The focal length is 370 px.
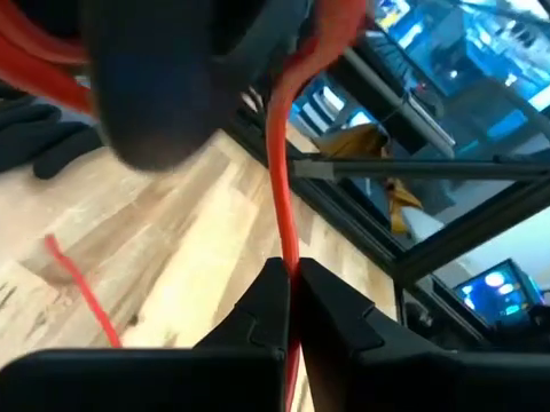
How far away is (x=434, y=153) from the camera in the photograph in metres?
0.81

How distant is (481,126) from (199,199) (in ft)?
3.51

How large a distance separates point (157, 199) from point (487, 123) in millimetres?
1125

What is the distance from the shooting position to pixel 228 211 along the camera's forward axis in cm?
37.6

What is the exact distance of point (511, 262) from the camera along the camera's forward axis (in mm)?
2556

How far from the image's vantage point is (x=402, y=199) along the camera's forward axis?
3.367 feet

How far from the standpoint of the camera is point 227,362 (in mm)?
34

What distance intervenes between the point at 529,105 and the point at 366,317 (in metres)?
1.30

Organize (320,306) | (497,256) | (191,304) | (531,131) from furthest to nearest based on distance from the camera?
1. (497,256)
2. (531,131)
3. (191,304)
4. (320,306)

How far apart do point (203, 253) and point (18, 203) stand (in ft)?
0.47

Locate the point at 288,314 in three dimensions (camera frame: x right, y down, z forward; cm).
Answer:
(0.2, 2.1, 7.1)

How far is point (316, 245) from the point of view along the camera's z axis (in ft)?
1.49

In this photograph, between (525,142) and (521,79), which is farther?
(521,79)

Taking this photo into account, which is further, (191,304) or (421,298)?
(421,298)

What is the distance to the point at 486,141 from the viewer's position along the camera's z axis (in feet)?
3.72

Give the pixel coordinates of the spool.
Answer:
[155,93]

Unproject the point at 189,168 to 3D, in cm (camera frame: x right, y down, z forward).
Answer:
(-8.7, -3.8, 37.3)

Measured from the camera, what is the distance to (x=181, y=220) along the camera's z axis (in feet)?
1.05

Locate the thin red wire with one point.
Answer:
(280,172)
